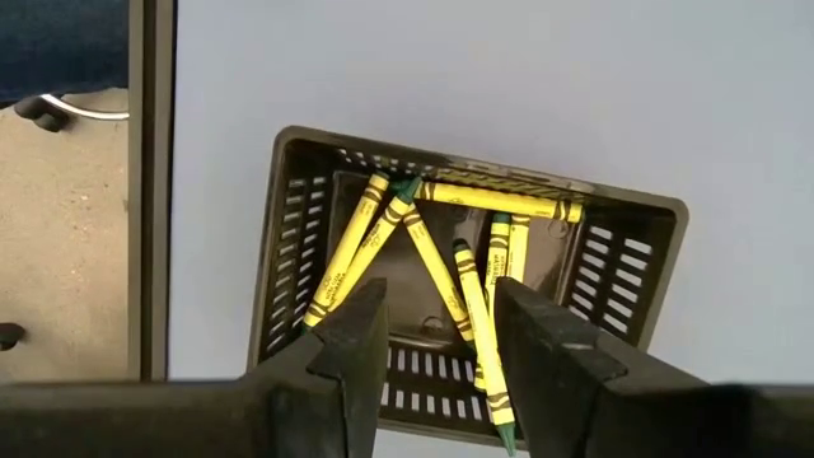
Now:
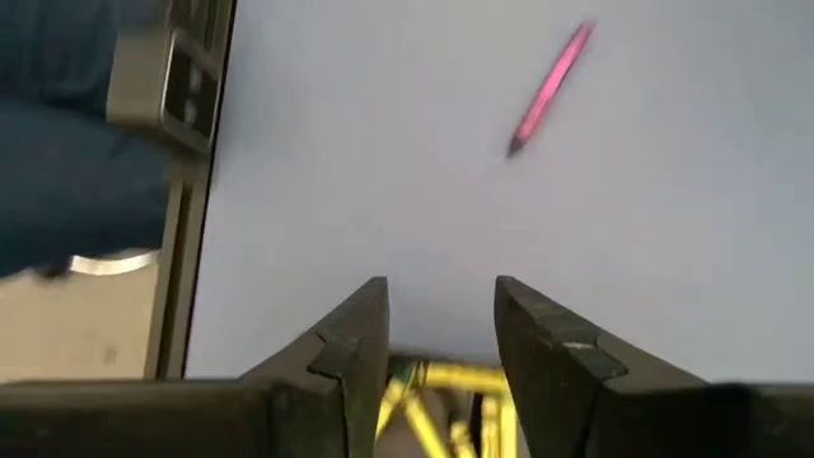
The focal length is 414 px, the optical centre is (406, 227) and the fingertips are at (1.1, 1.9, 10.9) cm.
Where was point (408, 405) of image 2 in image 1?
[410, 225]
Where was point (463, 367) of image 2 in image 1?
[473, 188]
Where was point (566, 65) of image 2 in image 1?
out of view
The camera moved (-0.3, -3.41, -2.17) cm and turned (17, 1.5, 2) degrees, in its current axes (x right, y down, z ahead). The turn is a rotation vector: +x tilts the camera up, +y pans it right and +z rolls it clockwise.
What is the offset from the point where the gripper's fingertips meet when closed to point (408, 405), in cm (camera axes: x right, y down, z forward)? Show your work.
Match in image 1: (410, 225)
Lens distortion: small
With the camera's turn undone = (410, 225) rotated by (-17, -1.5, -2) degrees = (401, 351)
Shift in y = 351 - 405 = -54 px
Pixels from centre = 351 - 227 = 124 px
Depth = (focal length * move down - pixels from centre * move ahead) / shift = (414 * (-3.41) - 124 * (-2.17)) / (-54) = (-1411.74 - (-269.08)) / (-54) = -1142.66 / (-54) = 21.2 cm
Right of the camera = (x - centre x) * depth / focal length = (408 - 406) * 21.2 / 414 = 0.1 cm
Down from the camera = (y - centre y) * depth / focal length = (405 - 227) * 21.2 / 414 = 9.1 cm
From the fingertips = (right, down, depth) - fingertips = (0.1, 9.1, 21.2) - (1.1, 1.9, 10.9) = (-1.0, 7.2, 10.3) cm
Would the fingertips close on that exact spot? no
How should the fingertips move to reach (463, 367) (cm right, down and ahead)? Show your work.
Match in image 1: (473, 188)
Lens distortion: small
With the camera's turn undone = (473, 188) rotated by (-17, -1.5, -2) degrees = (464, 310)
Shift in y = 310 - 367 = -57 px
Pixels from centre = 310 - 227 = 83 px
Depth = (focal length * move down - pixels from centre * move ahead) / shift = (414 * (-3.41) - 83 * (-2.17)) / (-57) = (-1411.74 - (-180.11)) / (-57) = -1231.63 / (-57) = 21.6 cm
Right of the camera = (x - centre x) * depth / focal length = (463 - 406) * 21.6 / 414 = 3.0 cm
Down from the camera = (y - centre y) * depth / focal length = (367 - 227) * 21.6 / 414 = 7.3 cm
From the fingertips = (right, down, depth) - fingertips = (3.0, 7.3, 21.6) - (1.1, 1.9, 10.9) = (1.9, 5.4, 10.7) cm
Would the fingertips close on that exact spot? no
